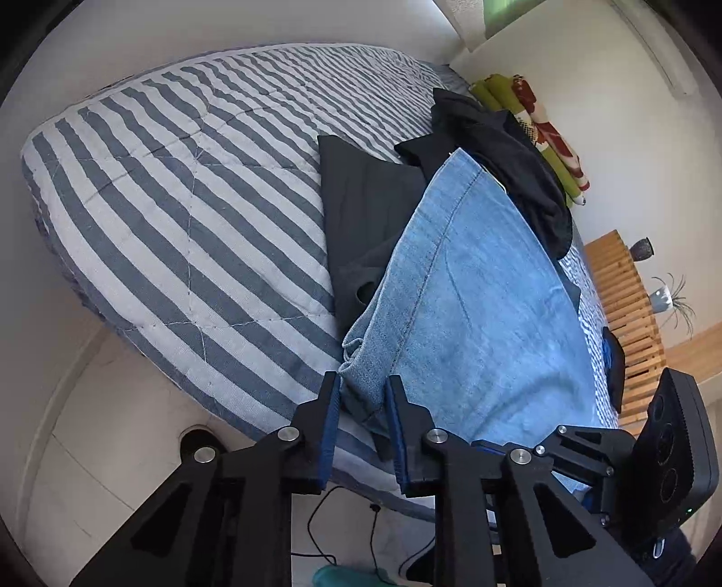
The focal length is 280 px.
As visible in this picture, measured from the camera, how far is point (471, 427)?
0.554 feet

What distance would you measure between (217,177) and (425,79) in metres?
0.74

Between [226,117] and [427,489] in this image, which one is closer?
[427,489]

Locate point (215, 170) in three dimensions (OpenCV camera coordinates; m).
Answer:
(-0.092, -0.085, 0.142)

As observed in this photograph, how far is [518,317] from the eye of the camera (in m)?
0.23

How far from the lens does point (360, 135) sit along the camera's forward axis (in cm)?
24.7

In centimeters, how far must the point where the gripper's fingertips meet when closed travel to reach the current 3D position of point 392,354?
2.2

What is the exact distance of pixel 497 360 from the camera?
197mm

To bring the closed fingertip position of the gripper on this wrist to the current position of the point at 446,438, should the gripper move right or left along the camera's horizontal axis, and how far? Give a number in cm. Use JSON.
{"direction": "right", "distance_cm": 2.5}

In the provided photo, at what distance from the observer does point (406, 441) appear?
7.8 cm

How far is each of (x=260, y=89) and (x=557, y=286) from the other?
15.01 inches

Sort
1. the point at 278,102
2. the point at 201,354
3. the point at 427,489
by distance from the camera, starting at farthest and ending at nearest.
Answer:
the point at 278,102 > the point at 201,354 > the point at 427,489

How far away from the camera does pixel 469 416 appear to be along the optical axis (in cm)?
16.9

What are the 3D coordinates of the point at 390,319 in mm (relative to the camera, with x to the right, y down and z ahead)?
(15, 7, 144)

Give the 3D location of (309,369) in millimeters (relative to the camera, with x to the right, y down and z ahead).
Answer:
(-26, 31, 136)

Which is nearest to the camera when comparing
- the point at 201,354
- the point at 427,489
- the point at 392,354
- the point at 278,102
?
the point at 427,489

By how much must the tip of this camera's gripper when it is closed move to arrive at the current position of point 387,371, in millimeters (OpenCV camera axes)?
(13, -2, 6)

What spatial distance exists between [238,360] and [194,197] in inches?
3.77

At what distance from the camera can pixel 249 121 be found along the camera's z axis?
0.17 m

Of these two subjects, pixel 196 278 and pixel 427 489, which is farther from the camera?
pixel 196 278

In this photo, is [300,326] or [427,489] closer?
[427,489]

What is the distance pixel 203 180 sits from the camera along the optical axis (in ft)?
0.44

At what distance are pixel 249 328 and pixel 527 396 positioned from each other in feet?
0.76

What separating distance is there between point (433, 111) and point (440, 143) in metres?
0.12

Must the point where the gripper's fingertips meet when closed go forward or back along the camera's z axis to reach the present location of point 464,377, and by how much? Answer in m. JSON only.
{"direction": "forward", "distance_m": 0.044}

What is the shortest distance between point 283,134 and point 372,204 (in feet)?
0.31

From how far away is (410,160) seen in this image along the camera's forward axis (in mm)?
271
